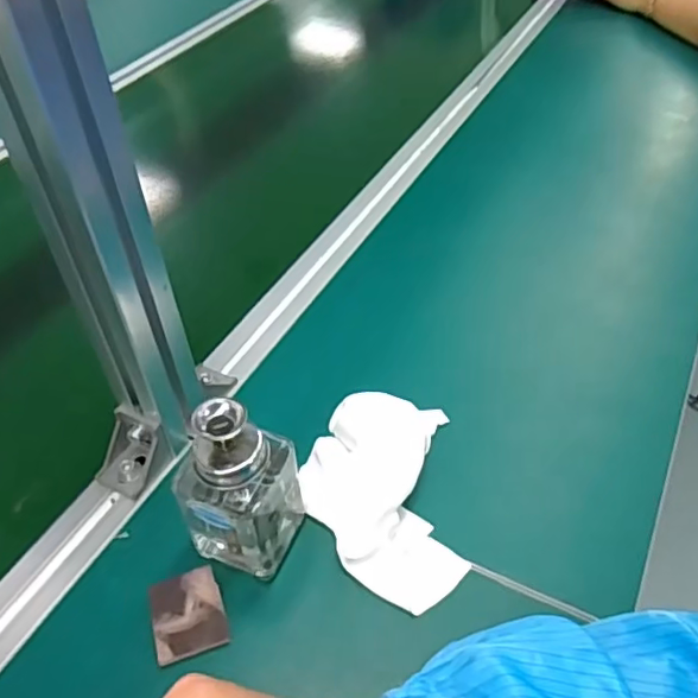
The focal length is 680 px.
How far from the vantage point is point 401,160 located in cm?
73.1

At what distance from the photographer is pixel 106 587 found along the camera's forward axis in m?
0.406

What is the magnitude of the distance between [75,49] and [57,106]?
26mm

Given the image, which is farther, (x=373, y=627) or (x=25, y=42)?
(x=373, y=627)

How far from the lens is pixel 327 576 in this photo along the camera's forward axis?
0.401 meters

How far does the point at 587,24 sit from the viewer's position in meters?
1.012

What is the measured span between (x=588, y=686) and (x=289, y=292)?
0.382m

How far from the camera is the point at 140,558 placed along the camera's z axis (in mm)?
418

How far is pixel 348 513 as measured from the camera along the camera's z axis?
40.9 centimetres

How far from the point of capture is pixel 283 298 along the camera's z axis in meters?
0.580

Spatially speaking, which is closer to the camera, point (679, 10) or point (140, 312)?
point (140, 312)

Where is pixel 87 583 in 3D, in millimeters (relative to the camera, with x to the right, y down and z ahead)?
(-157, 141, 407)

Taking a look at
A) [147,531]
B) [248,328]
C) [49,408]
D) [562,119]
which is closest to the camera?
[147,531]

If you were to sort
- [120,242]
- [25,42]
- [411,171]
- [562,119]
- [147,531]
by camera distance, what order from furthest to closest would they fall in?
[562,119] → [411,171] → [147,531] → [120,242] → [25,42]

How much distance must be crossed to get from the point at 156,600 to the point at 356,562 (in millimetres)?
117

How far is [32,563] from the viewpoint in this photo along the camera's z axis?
0.415 meters

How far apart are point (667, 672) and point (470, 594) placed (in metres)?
0.113

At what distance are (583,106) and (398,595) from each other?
83.5 cm

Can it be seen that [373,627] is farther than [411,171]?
No

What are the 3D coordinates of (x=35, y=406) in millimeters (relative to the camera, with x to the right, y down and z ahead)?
(-390, 71, 841)

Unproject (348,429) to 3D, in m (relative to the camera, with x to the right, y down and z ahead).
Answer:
(0.000, 0.051, 0.434)

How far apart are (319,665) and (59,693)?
14.1 centimetres

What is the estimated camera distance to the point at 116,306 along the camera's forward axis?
372mm
